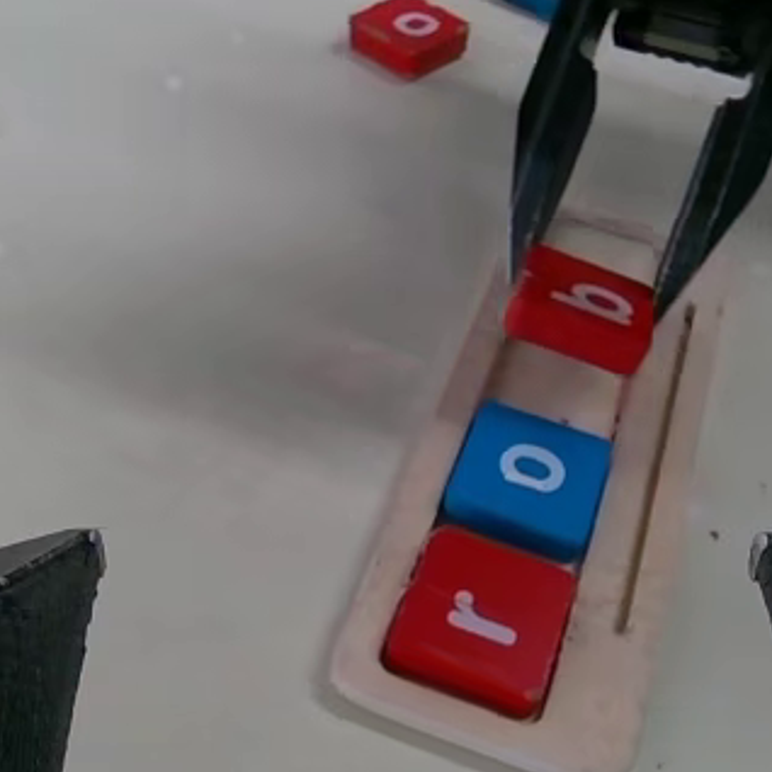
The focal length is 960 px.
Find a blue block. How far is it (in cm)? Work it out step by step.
Position in the image: (528, 479)
Endpoints: (459, 457), (599, 506)
Apparent span = sqrt((599 - 459)**2 + (506 - 457)**2) = 148 px
Physical span ~ 2.9 cm
Distance from the camera = focal length * physical span / apparent span = 960 * 2.9 / 148 = 18.8 cm
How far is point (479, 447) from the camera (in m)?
0.196
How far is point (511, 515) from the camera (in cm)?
18.7
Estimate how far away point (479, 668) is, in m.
0.166
